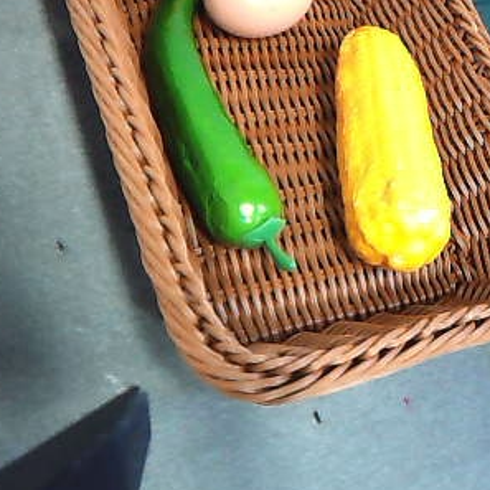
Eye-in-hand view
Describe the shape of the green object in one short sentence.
It is long and slightly curved, with a rounded end and a thin stem.

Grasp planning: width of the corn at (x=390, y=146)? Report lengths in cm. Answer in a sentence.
Side to side, the width of the corn at (x=390, y=146) is about 4 cm.

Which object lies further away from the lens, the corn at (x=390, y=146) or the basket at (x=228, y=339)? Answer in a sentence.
Measured from the camera, the farther of the corn at (x=390, y=146) and the basket at (x=228, y=339) is the corn.

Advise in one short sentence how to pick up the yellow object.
Close the gripper gently across its narrow middle and lift it straight up.

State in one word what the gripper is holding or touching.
Nothing

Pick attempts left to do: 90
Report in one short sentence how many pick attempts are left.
There are 90 pick attempts left.

